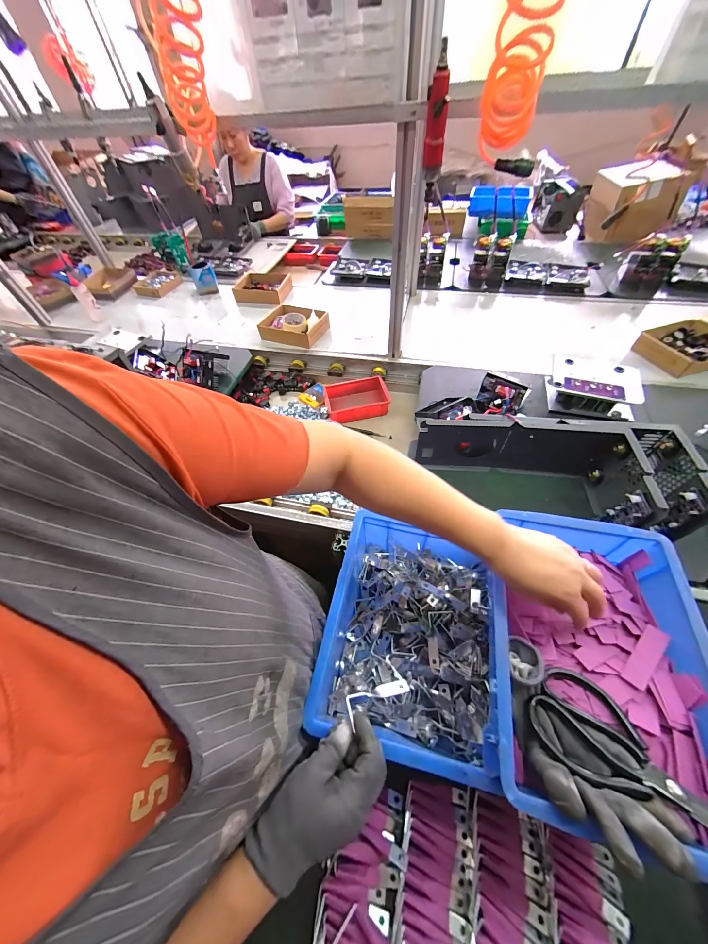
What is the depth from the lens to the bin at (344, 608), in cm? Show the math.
Edges: (362, 510), (498, 792)
Actual span across the line of sight ≈ 48.6 cm
Span in the image = √((498 - 362)² + (792 - 510)²) = 313 px
Focal length ≈ 300 px
Depth = focal length × actual span / span in the image = 300 × 48.6 / 313 = 46.6 cm
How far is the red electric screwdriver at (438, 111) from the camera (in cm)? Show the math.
Edges: (443, 37), (430, 202)
Actual span across the line of sight ≈ 31.9 cm
Span in the image = √((443 - 430)² + (202 - 37)²) = 166 px
Depth = focal length × actual span / span in the image = 300 × 31.9 / 166 = 57.7 cm
